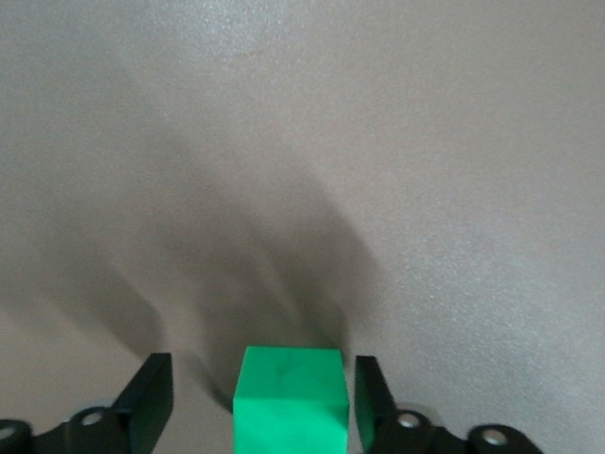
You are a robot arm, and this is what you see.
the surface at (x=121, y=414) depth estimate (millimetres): 117
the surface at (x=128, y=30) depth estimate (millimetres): 144
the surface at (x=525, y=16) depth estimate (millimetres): 139
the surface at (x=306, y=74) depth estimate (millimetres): 143
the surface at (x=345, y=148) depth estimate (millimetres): 146
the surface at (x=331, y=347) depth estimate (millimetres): 159
